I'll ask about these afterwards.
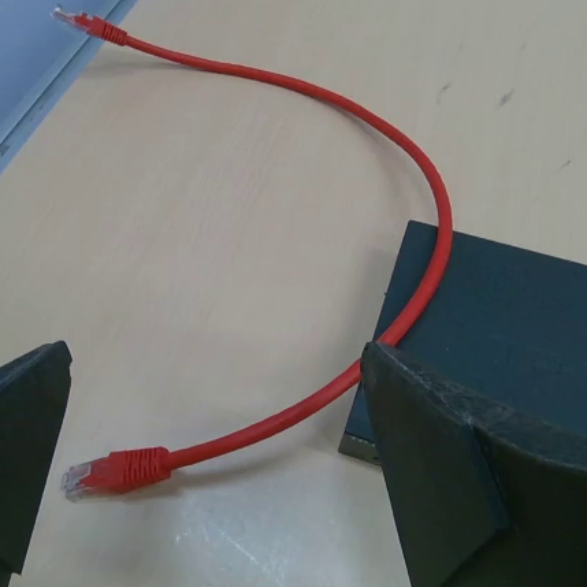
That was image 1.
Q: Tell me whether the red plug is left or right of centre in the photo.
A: left
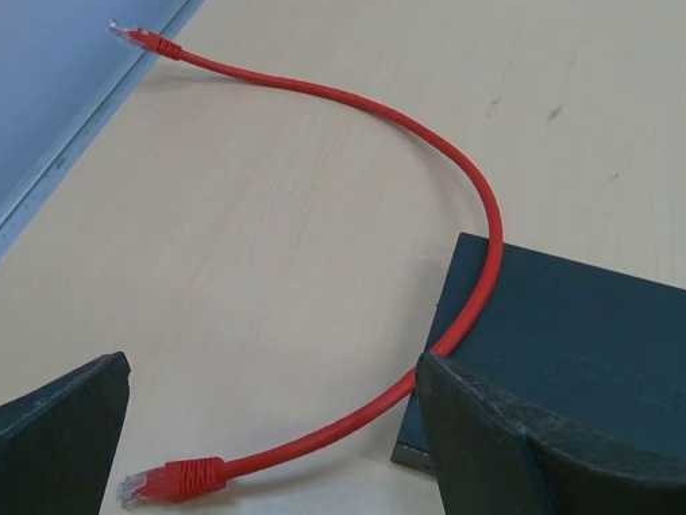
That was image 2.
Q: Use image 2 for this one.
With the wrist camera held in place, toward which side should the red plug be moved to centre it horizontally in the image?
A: right
